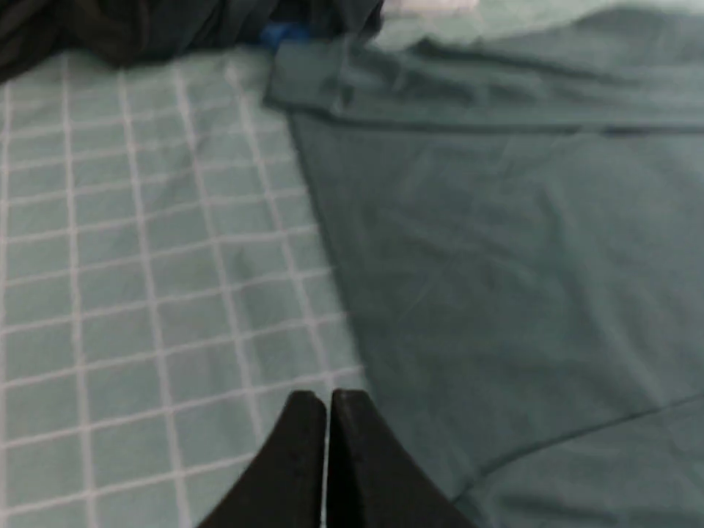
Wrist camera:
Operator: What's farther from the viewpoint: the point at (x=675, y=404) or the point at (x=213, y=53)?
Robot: point at (x=213, y=53)
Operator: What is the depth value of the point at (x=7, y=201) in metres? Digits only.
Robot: 0.478
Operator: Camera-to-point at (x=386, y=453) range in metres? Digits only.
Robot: 0.091
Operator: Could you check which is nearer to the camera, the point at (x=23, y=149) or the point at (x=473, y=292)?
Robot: point at (x=473, y=292)
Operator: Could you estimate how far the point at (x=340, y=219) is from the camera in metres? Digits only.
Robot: 0.468
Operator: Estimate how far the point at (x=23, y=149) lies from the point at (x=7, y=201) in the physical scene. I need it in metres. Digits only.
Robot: 0.057
